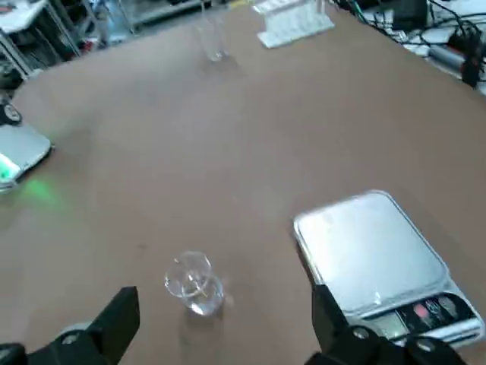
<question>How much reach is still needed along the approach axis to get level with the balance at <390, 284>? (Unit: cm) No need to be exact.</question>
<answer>The balance at <390, 284>: 17 cm.</answer>
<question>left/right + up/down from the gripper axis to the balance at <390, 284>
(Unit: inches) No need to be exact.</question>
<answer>Move the gripper 7 in to the right and 3 in down.</answer>
